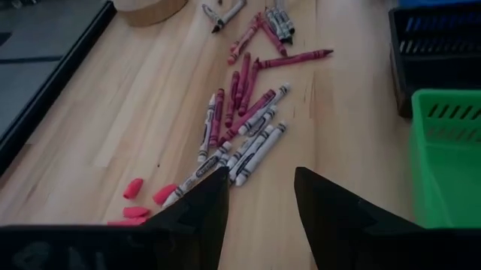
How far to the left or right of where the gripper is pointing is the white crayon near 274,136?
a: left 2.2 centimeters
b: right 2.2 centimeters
b: right 2.2 centimeters
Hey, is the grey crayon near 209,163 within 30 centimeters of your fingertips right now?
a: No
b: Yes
b: Yes
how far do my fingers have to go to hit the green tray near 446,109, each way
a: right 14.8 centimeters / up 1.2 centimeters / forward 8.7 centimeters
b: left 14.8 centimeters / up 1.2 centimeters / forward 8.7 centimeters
a: right 14.8 centimeters / up 1.2 centimeters / forward 8.7 centimeters
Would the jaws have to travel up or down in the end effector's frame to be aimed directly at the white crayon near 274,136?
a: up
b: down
b: down
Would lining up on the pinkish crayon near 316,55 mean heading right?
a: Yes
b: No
a: Yes
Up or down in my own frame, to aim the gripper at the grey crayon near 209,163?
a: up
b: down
b: down
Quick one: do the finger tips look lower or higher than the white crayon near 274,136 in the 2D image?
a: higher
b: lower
b: lower
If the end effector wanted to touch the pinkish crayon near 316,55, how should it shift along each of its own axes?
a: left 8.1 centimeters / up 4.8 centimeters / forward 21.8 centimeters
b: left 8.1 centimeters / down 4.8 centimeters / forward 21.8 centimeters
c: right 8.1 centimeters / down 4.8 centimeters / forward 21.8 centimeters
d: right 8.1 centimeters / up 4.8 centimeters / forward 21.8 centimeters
d: right 8.1 centimeters / up 4.8 centimeters / forward 21.8 centimeters
